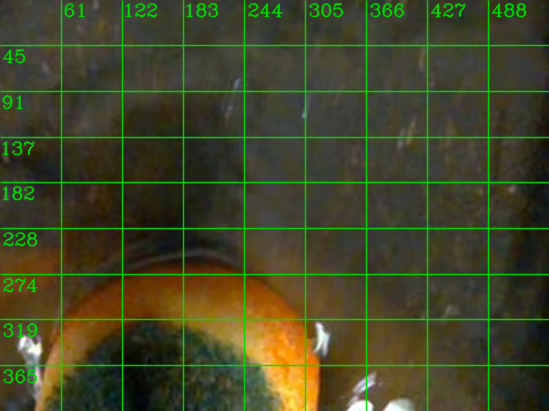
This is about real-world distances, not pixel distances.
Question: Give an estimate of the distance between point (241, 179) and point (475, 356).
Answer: Approx. 5.0 centimetres.

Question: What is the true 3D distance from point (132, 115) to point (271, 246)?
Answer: Approx. 3.1 centimetres.

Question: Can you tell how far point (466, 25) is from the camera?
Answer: Approx. 10.7 centimetres.

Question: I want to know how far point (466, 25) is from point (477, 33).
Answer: Approx. 0.2 centimetres.

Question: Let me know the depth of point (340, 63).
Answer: Approx. 10.3 centimetres.

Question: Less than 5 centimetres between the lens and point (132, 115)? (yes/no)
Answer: No.

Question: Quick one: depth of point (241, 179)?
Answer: Approx. 10.0 centimetres.

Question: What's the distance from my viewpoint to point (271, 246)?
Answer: Approx. 10.2 centimetres.

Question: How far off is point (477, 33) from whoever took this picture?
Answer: Approx. 10.7 centimetres.

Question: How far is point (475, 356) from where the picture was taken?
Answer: Approx. 11.0 centimetres.

